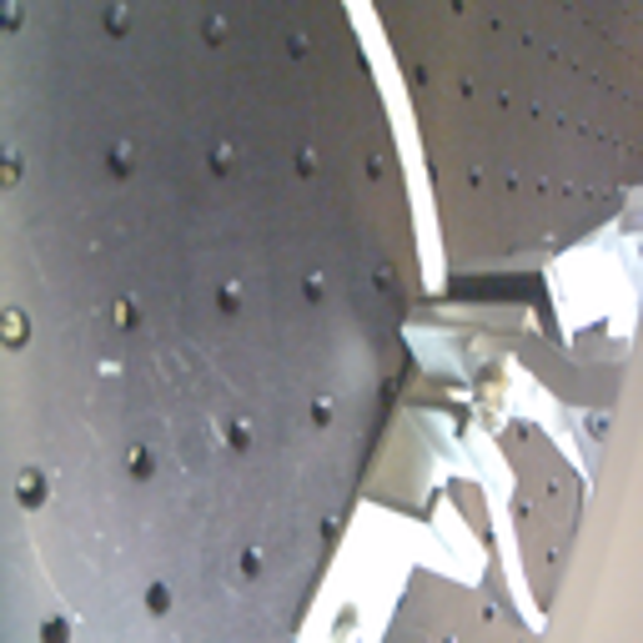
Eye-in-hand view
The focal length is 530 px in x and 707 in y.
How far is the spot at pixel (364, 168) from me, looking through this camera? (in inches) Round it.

6 in.

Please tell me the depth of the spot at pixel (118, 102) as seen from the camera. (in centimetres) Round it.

11 cm.

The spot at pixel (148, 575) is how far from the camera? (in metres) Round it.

0.11 m.

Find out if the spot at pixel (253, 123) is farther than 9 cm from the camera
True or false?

True.

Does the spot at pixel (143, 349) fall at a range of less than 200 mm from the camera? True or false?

True.

